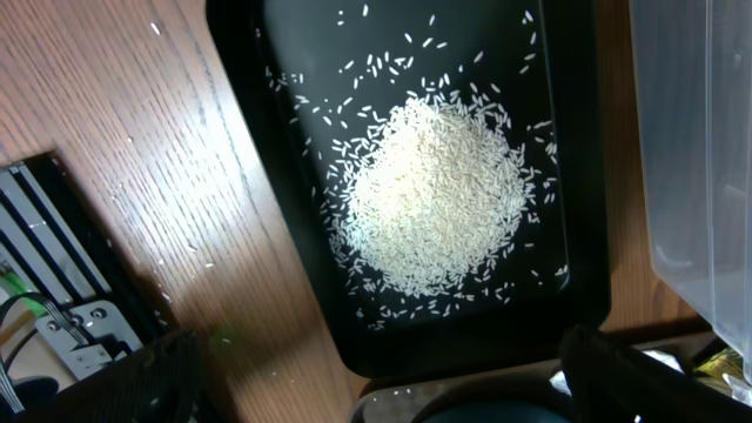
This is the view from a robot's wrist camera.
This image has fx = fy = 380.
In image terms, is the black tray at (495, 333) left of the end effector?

no

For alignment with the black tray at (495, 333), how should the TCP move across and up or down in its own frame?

8.9 cm right, 13.7 cm down

